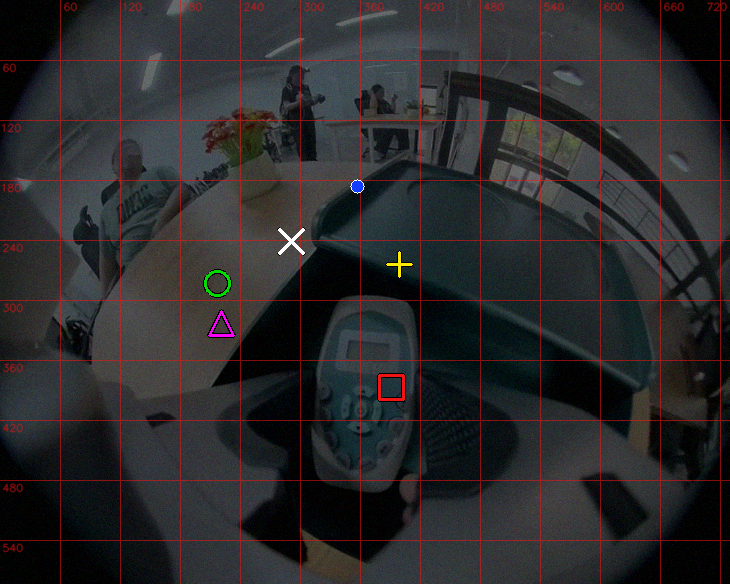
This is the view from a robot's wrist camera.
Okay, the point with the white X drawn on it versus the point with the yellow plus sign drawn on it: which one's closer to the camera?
point with the yellow plus sign drawn on it
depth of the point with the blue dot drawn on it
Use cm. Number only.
11.2
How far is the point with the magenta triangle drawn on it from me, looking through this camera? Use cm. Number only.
15.0
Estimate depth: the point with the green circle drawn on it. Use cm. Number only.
18.2
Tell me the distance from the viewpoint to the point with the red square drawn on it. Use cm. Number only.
6.5
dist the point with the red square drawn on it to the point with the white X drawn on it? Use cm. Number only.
21.1
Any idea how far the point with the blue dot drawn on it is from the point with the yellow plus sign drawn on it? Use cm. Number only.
6.9
